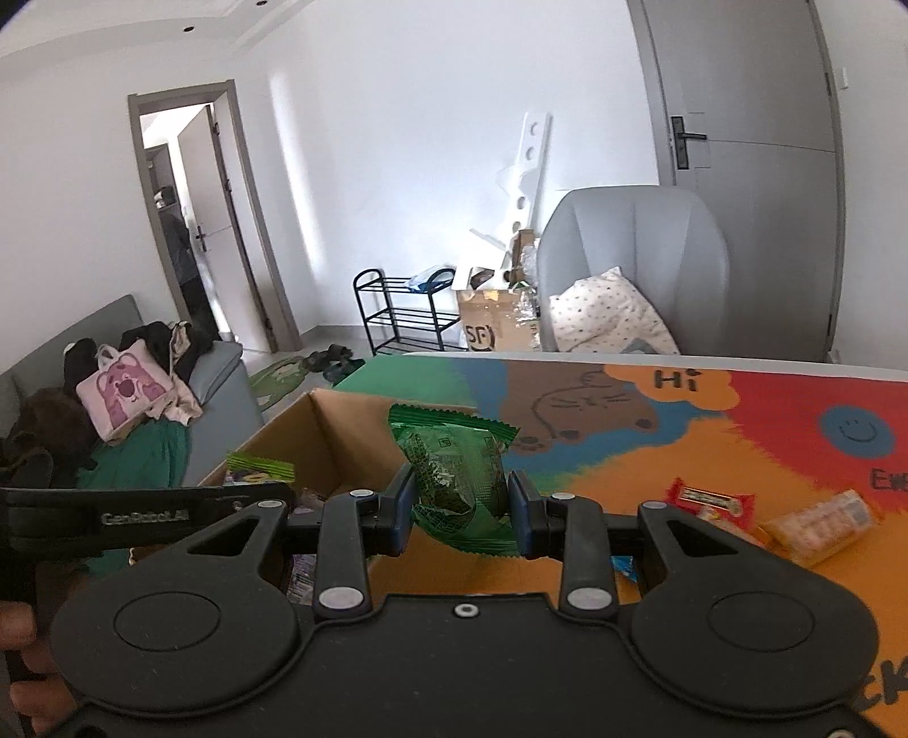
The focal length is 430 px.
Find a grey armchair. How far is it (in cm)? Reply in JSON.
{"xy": [660, 234], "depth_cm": 91.9}
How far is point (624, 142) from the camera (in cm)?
155.5
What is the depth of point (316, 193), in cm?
245.5
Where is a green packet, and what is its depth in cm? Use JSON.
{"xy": [452, 449], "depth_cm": 13.2}
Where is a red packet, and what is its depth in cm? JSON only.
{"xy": [732, 508], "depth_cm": 24.9}
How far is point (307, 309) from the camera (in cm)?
294.5
